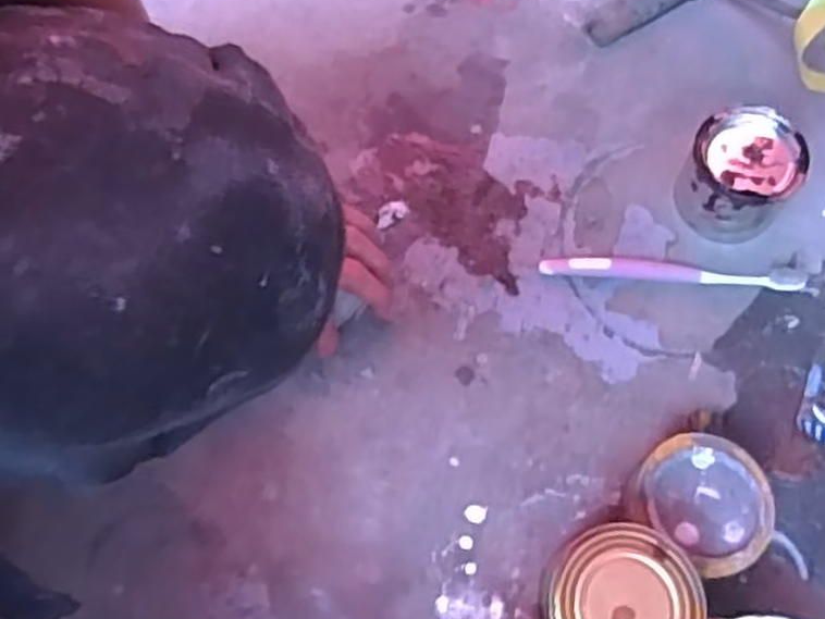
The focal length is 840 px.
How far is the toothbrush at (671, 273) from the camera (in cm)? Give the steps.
Edges: (539, 263), (808, 282)
Physical span across the view ≈ 18.9 cm
Apparent span = √((808 - 539)² + (282 - 263)²) = 270 px
Depth = focal length × physical span / apparent span = 840 × 18.9 / 270 = 58.8 cm
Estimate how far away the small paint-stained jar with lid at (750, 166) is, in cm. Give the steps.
Edges: (783, 116), (691, 228)
Physical span across the view ≈ 10.0 cm
Apparent span = √((783 - 691)² + (228 - 116)²) = 145 px
Depth = focal length × physical span / apparent span = 840 × 10.0 / 145 = 57.9 cm
